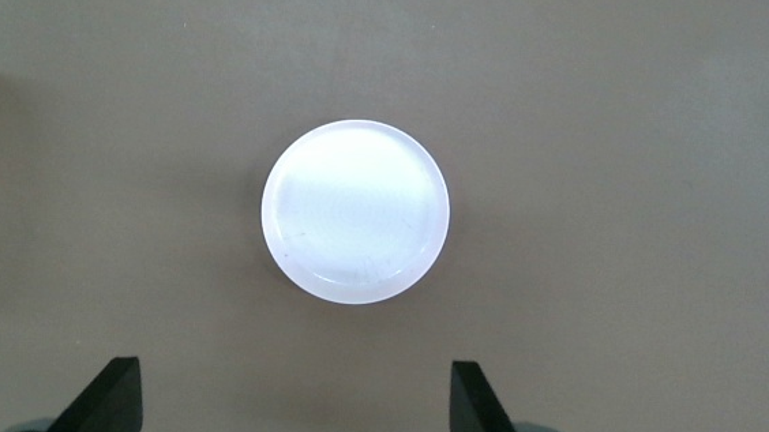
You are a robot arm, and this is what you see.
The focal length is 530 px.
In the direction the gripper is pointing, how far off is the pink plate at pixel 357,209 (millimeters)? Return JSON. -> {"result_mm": 364}
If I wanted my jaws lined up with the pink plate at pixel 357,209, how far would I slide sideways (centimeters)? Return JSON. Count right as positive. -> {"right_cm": 3.6}
